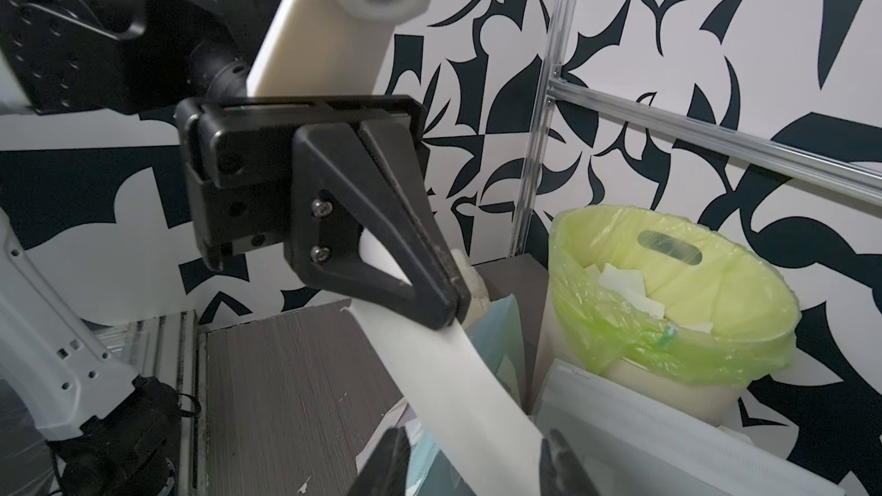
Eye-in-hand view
how far forward must the claw go to be level with the green-lined bin at pixel (607, 351)

21.6 centimeters.

Tell me which way, left or right, the TCP should go for the green-lined bin at pixel (607, 351).

Right.

